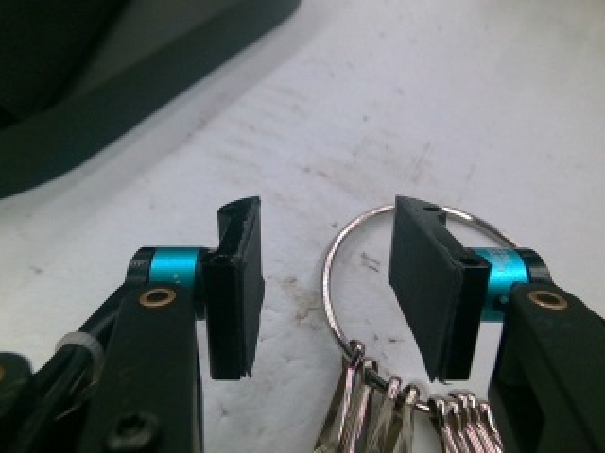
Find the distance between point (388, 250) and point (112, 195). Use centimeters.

About 11.3 cm, straight-line.

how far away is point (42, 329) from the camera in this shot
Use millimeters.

Maybe 131 mm.

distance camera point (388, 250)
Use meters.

0.162 m from the camera.

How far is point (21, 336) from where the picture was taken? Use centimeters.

Close to 12.9 cm.

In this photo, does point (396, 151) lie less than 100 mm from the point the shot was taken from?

nope

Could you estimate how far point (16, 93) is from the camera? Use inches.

The camera is 6.7 in from point (16, 93).

